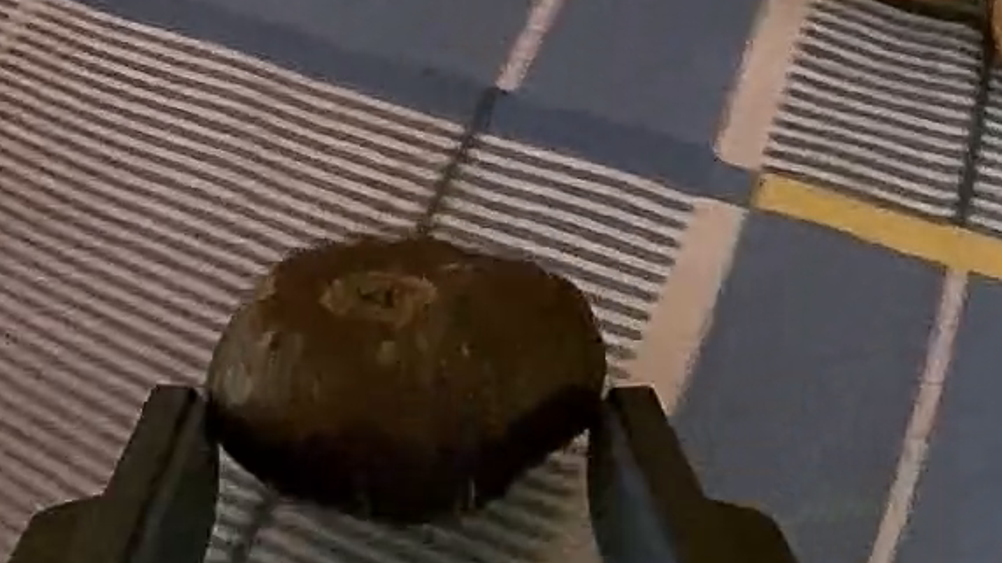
the dark fruit @ <388, 376> depth estimate (cm) = 11
gripper opening for the dark fruit @ <388, 376> (cm) = 4
